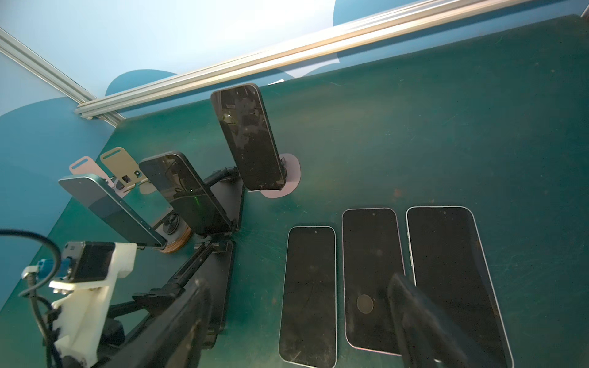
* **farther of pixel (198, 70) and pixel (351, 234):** Pixel (198, 70).
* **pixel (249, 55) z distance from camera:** 43.5 centimeters.
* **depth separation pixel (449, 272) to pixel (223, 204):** 14.7 centimeters.
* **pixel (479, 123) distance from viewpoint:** 30.0 centimeters.
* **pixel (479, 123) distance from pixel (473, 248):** 17.4 centimeters.
